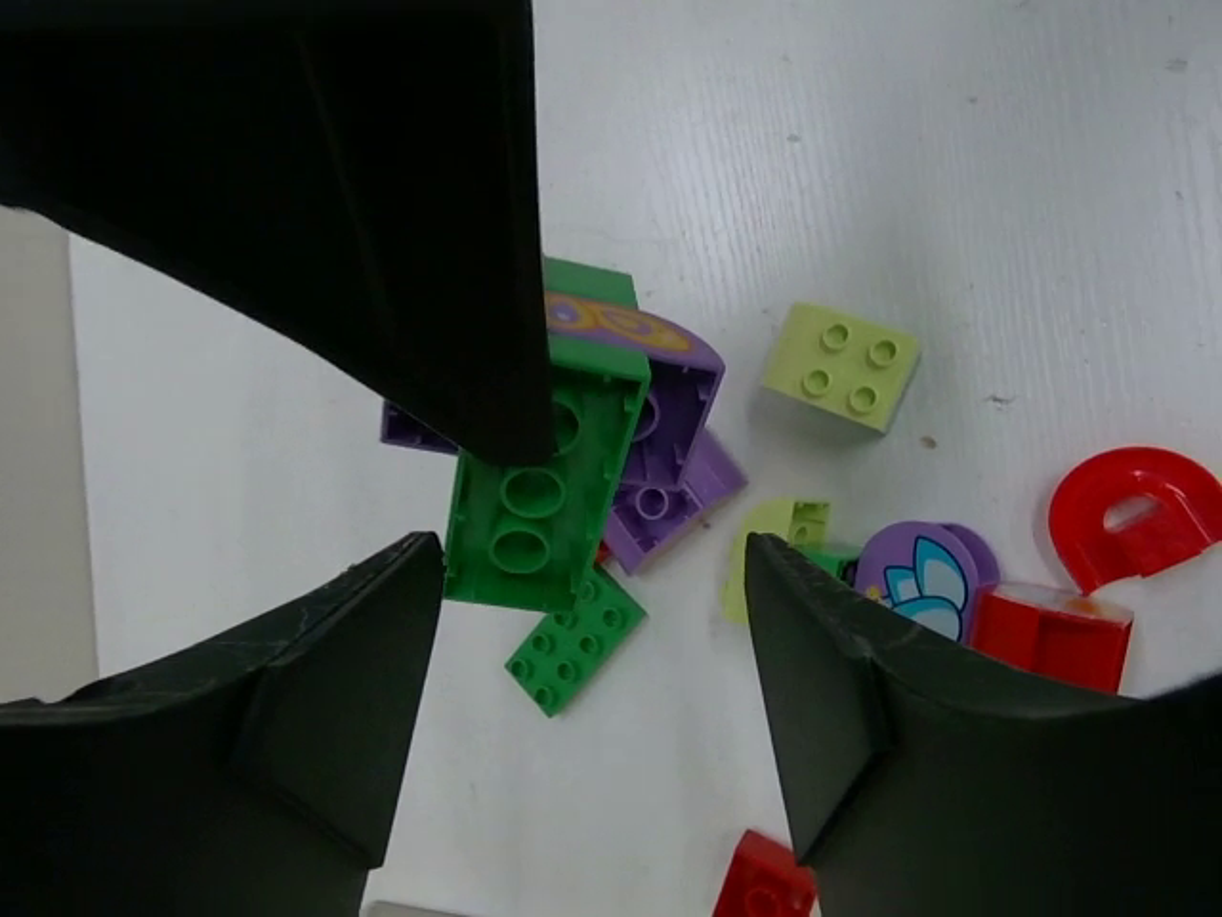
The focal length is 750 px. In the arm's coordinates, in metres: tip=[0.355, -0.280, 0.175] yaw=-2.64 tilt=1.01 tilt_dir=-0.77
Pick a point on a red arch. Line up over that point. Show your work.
Red arch: pixel (1137, 512)
Where the gripper would land: (587, 550)
Gap right in the image ≈ 0.117 m
Gap up in the image ≈ 0.005 m
Image right, in the arm's axes = (cos(yaw), sin(yaw)) = (cos(-2.64), sin(-2.64)) = (-0.877, -0.481)
Image up, in the arm's axes = (-sin(yaw), cos(yaw)) = (0.481, -0.877)
Move = gap right · image right + gap up · image up = 0.117 · (-0.877, -0.481) + 0.005 · (0.481, -0.877) = (-0.100, -0.061) m
Goal = tip + move = (0.355, -0.280) + (-0.100, -0.061) = (0.255, -0.341) m
Length of the move = √((-0.100)² + (-0.061)²) = 0.117 m
Lined up already (within 0.02 m)? 0.117 ≥ 0.02, so no
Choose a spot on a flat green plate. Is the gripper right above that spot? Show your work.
Flat green plate: pixel (573, 644)
Where the gripper would land: (587, 550)
Gap right in the image ≈ -0.085 m
Gap up in the image ≈ -0.049 m
Image right, in the arm's axes = (cos(yaw), sin(yaw)) = (cos(-2.64), sin(-2.64)) = (-0.877, -0.481)
Image up, in the arm's axes = (-sin(yaw), cos(yaw)) = (0.481, -0.877)
Move = gap right · image right + gap up · image up = -0.085 · (-0.877, -0.481) + (-0.049) · (0.481, -0.877) = (0.051, 0.084) m
Goal = tip + move = (0.355, -0.280) + (0.051, 0.084) = (0.406, -0.196) m
Length of the move = √(0.051² + 0.084²) = 0.098 m
Lined up (within 0.02 m)? 0.098 ≥ 0.02, so no
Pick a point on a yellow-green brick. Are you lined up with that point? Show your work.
Yellow-green brick: pixel (842, 363)
Where the gripper would land: (587, 550)
Gap right in the image ≈ 0.033 m
Gap up in the image ≈ 0.055 m
Image right, in the arm's axes = (cos(yaw), sin(yaw)) = (cos(-2.64), sin(-2.64)) = (-0.877, -0.481)
Image up, in the arm's axes = (-sin(yaw), cos(yaw)) = (0.481, -0.877)
Move = gap right · image right + gap up · image up = 0.033 · (-0.877, -0.481) + 0.055 · (0.481, -0.877) = (-0.002, -0.064) m
Goal = tip + move = (0.355, -0.280) + (-0.002, -0.064) = (0.353, -0.344) m
Length of the move = √((-0.002)² + (-0.064)²) = 0.064 m
Lined up (within 0.02 m)? 0.064 ≥ 0.02, so no
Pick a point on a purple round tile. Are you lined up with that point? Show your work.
Purple round tile: pixel (927, 579)
Where the gripper would land: (587, 550)
Gap right in the image ≈ 0.056 m
Gap up in the image ≈ -0.015 m
Image right, in the arm's axes = (cos(yaw), sin(yaw)) = (cos(-2.64), sin(-2.64)) = (-0.877, -0.481)
Image up, in the arm's axes = (-sin(yaw), cos(yaw)) = (0.481, -0.877)
Move = gap right · image right + gap up · image up = 0.056 · (-0.877, -0.481) + (-0.015) · (0.481, -0.877) = (-0.056, -0.014) m
Goal = tip + move = (0.355, -0.280) + (-0.056, -0.014) = (0.299, -0.294) m
Length of the move = √((-0.056)² + (-0.014)²) = 0.058 m
Lined up (within 0.02 m)? 0.058 ≥ 0.02, so no
